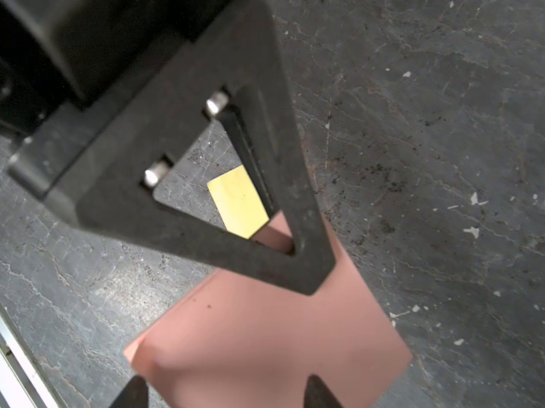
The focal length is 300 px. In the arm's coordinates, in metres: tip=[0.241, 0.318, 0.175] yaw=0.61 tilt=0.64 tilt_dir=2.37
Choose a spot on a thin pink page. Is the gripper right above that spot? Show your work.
Thin pink page: pixel (229, 355)
Where the gripper would land: (233, 386)
Offset right in the picture ≈ -0.001 m
Offset up in the picture ≈ 0.009 m
Picture right, in the arm's axes = (cos(yaw), sin(yaw)) = (cos(0.61), sin(0.61)) = (0.820, 0.573)
Picture up, in the arm's axes = (-sin(yaw), cos(yaw)) = (-0.573, 0.820)
Move = offset right × picture right + offset up × picture up = -0.001 × (0.820, 0.573) + 0.009 × (-0.573, 0.820) = (-0.006, 0.007) m
Target = tip + move = (0.241, 0.318) + (-0.006, 0.007) = (0.235, 0.325) m
Distance to move = √((-0.006)² + 0.007²) = 0.009 m
Lined up (within 0.02 m)? 0.009 < 0.02, so yes
